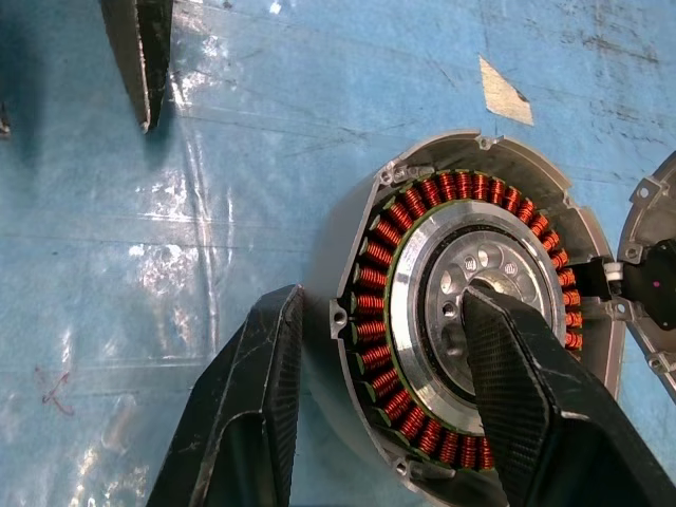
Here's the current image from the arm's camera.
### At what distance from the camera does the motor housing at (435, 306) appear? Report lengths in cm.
~10.2 cm

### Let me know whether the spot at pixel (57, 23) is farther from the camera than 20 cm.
No

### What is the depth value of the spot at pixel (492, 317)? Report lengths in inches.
~3.4 in

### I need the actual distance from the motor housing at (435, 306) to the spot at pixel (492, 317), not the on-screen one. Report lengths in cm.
~1.8 cm

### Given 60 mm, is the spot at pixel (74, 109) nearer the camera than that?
No

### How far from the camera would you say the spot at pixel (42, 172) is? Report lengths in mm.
~107 mm

